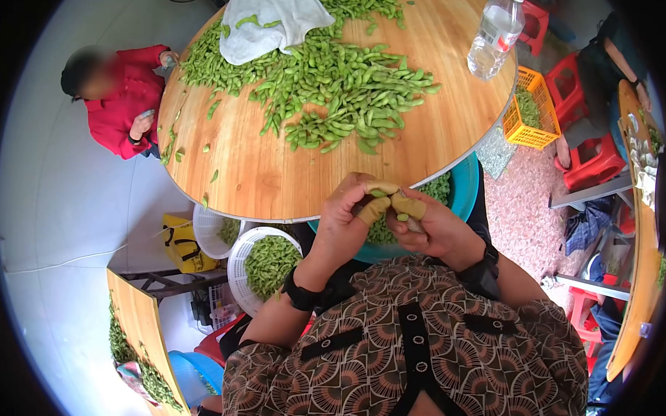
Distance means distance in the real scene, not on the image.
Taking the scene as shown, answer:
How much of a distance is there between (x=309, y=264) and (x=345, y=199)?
9.1 cm

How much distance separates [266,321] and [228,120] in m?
0.421

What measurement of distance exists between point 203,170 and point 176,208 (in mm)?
951

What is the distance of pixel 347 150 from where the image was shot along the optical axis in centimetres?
35.4

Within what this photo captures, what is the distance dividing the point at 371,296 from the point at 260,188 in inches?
10.42

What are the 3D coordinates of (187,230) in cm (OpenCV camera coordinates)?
(-82.7, 13.2, 106.6)

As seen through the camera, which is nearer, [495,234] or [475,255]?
[475,255]

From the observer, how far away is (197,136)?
463mm

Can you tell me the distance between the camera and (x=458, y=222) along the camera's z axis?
0.254m

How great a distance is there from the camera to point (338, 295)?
0.291 m

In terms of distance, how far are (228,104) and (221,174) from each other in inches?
7.20

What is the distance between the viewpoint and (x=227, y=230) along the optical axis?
1209 mm

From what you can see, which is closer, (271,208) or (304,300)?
(304,300)

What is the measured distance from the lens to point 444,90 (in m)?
0.319

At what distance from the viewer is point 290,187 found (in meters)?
0.373

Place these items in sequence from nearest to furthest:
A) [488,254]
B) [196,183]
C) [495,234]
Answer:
[488,254]
[196,183]
[495,234]

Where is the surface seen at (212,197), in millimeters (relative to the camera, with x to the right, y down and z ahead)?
(-255, -20, 419)

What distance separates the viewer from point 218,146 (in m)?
0.435

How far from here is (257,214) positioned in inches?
15.10

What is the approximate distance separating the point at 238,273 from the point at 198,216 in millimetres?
425

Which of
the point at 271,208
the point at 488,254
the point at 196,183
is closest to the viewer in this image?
the point at 488,254

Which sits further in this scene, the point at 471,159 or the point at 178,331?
the point at 178,331

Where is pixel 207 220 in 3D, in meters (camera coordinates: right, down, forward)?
(-0.735, 0.079, 1.147)
